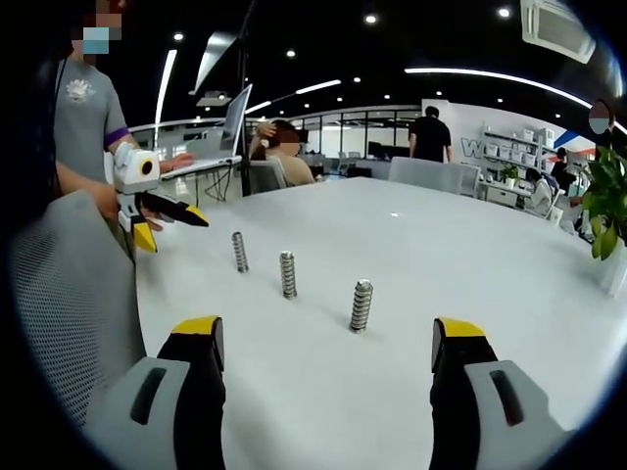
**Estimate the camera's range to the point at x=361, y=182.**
It's 112.0 centimetres away.

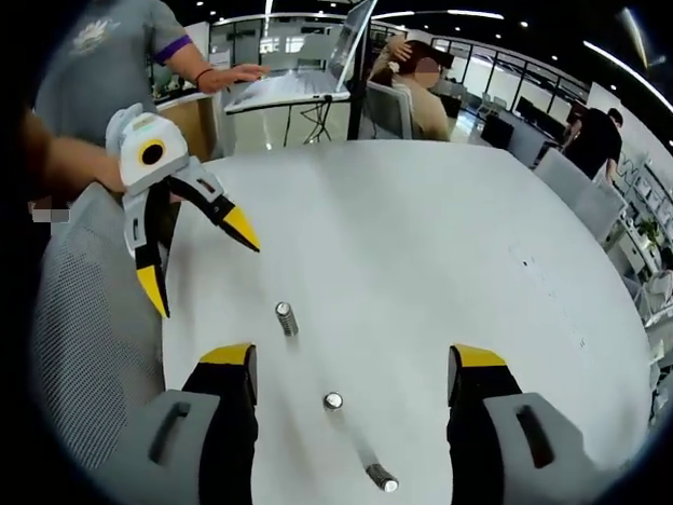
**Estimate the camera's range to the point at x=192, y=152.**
It's 170.7 centimetres away.

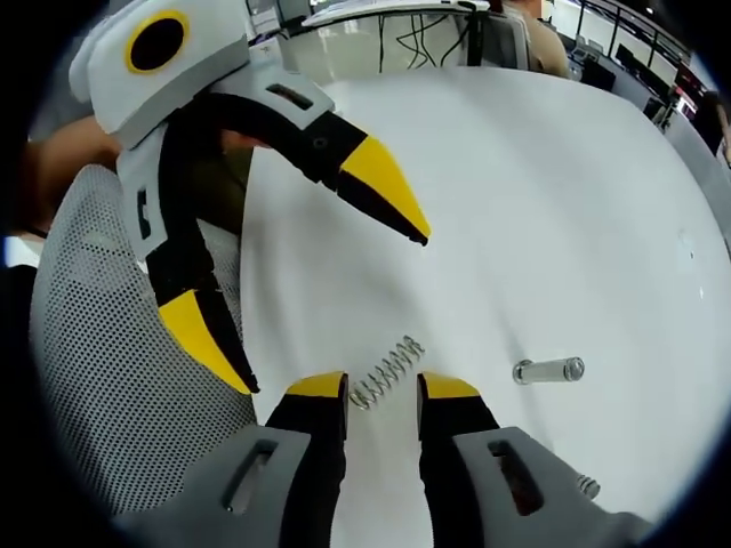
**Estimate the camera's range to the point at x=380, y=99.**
It's 27.2 centimetres away.

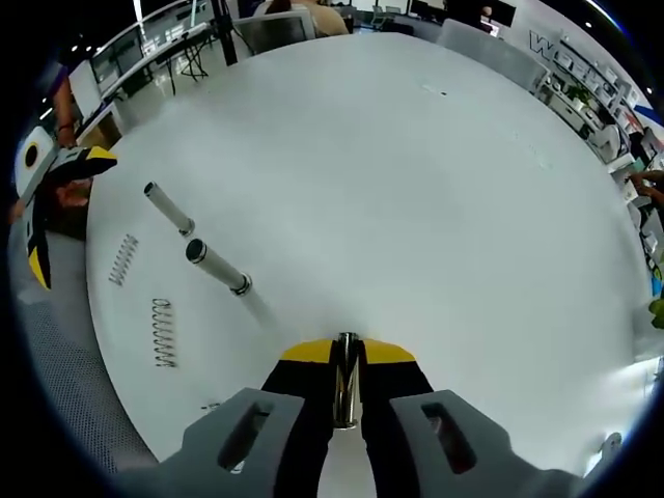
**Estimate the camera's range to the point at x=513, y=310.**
It's 12.5 centimetres away.

